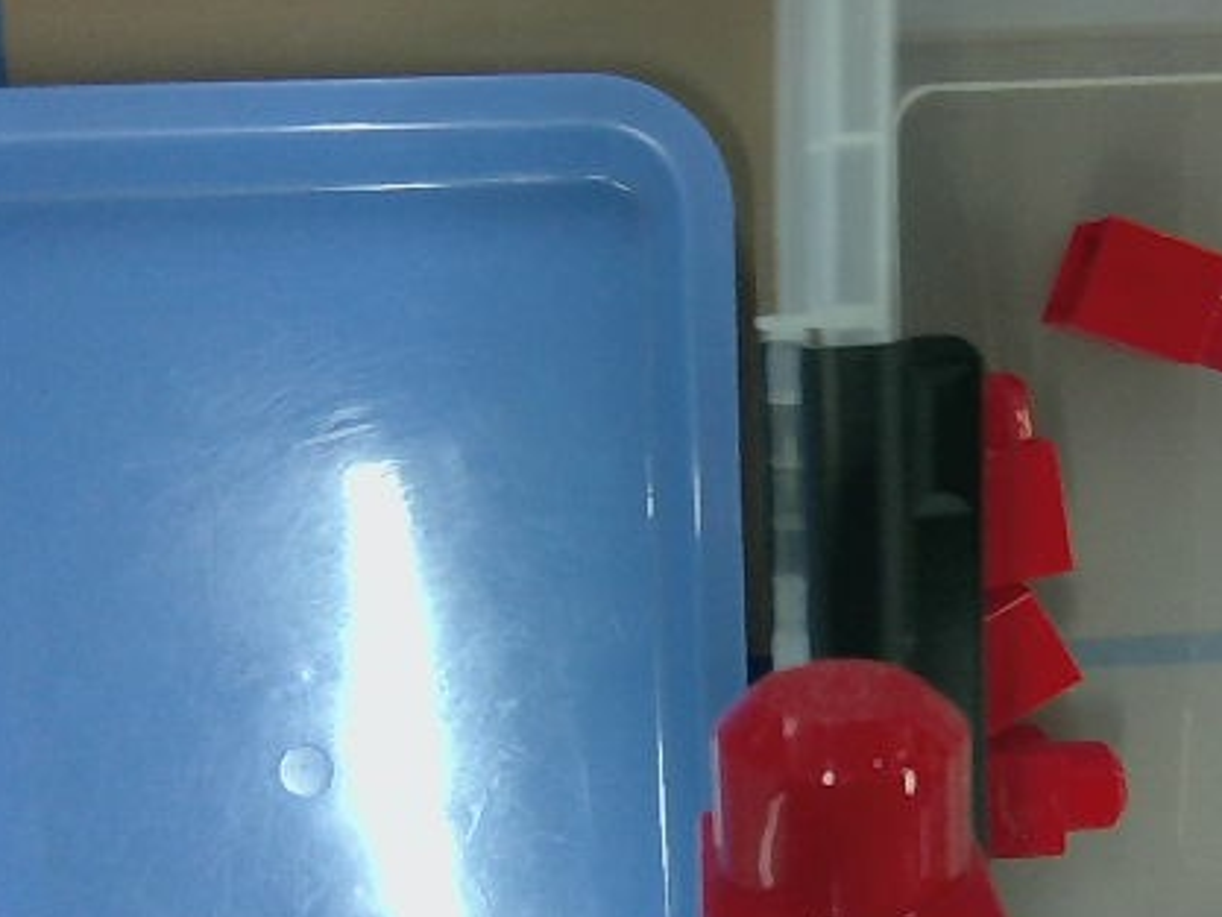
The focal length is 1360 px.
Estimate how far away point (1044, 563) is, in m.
0.38
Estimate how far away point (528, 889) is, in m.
0.42
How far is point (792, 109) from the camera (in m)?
0.23
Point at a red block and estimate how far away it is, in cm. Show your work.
Position in the image: (1138, 288)
Endpoints: (1148, 354), (1183, 242)
Apparent span = √((1183 - 1148)² + (354 - 242)²) = 117 px
Actual span ≈ 3.1 cm
Distance from the camera = focal length × actual span / apparent span = 1360 × 3.1 / 117 = 36.0 cm
